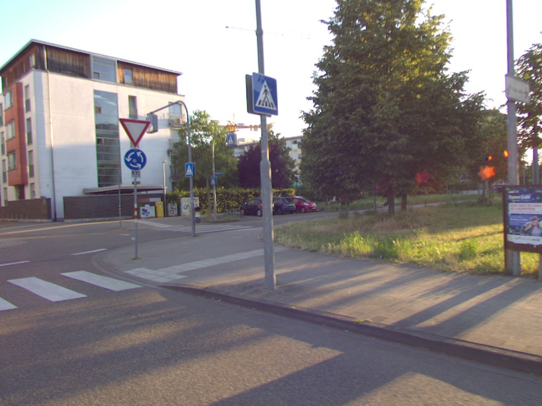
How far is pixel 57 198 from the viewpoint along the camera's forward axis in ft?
121

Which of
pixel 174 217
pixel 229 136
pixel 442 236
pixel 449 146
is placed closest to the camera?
pixel 442 236

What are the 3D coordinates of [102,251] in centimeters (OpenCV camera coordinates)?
(-593, 165, 1497)

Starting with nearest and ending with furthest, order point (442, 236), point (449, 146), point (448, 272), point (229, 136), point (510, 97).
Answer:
1. point (510, 97)
2. point (448, 272)
3. point (442, 236)
4. point (449, 146)
5. point (229, 136)

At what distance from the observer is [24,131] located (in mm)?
37977

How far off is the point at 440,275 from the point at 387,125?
7.87 metres

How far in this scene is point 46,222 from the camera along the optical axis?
1374 inches

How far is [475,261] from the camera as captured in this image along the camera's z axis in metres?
7.79

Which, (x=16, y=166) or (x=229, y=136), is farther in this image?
(x=16, y=166)

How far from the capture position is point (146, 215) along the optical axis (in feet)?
111

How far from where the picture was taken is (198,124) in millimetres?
30677

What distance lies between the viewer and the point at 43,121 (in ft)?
119

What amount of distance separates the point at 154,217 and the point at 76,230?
7.47 metres

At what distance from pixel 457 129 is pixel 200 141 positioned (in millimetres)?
19786

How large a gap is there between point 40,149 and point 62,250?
24.6m

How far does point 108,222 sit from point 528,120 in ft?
92.0

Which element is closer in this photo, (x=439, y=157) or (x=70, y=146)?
(x=439, y=157)

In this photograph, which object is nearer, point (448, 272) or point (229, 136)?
point (448, 272)

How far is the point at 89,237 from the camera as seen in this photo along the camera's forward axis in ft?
75.3

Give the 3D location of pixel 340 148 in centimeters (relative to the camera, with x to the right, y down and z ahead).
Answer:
(256, -195, 1505)

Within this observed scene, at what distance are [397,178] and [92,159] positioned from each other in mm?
31558

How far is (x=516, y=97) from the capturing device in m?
6.10

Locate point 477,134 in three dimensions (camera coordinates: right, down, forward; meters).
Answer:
(7.53, -2.41, 14.76)
